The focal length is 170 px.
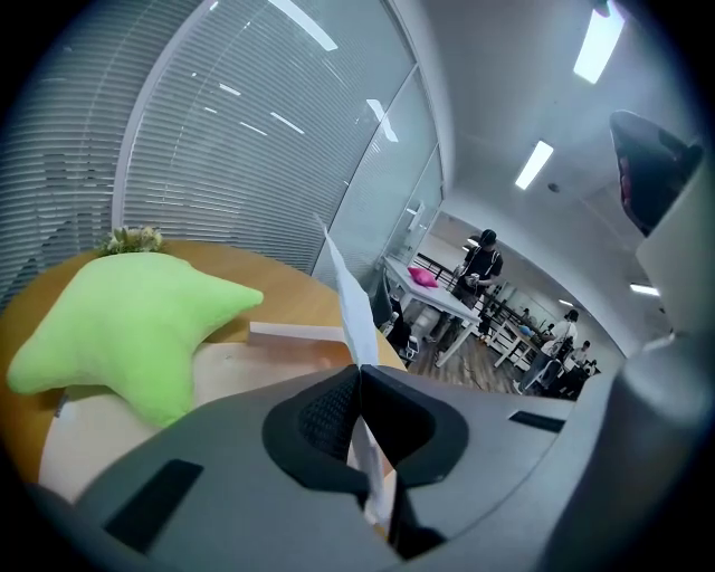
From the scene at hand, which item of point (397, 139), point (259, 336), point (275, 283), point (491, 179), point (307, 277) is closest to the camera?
point (259, 336)

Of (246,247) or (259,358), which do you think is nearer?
(259,358)

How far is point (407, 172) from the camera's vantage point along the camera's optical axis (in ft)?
5.397

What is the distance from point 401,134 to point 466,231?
4519mm

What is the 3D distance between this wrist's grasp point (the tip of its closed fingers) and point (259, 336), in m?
0.240

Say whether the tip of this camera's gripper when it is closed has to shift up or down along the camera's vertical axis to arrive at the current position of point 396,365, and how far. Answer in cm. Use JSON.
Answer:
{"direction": "down", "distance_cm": 17.2}

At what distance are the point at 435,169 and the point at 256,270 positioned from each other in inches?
114.30

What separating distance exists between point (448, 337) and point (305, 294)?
214.7 cm

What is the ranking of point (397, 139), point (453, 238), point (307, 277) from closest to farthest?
point (307, 277) < point (397, 139) < point (453, 238)

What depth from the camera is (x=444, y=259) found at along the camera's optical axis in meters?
5.148

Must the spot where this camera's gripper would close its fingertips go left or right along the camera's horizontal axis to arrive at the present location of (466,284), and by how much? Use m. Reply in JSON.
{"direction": "right", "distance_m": 1.454}

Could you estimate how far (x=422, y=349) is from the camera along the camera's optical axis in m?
2.098

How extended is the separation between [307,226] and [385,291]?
2.158ft

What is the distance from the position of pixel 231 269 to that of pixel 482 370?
3346 millimetres

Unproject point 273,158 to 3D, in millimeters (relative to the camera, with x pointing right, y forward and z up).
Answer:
(-402, 636, 606)

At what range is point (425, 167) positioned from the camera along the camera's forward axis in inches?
74.93

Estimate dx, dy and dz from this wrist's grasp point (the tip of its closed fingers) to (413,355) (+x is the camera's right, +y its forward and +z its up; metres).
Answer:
(0.375, 0.959, -0.429)

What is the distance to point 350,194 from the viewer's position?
118.8cm

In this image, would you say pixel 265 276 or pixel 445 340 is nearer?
pixel 265 276

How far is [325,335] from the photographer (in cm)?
33.5

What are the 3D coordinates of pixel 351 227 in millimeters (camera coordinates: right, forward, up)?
(-57, 1423, 509)

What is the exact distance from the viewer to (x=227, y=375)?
0.213 metres

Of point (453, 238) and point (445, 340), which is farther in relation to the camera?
point (453, 238)

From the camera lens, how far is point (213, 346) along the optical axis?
240 mm

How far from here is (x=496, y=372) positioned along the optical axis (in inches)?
92.01

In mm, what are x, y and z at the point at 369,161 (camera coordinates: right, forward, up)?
(87, 1118, 953)

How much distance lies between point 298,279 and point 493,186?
4831 millimetres
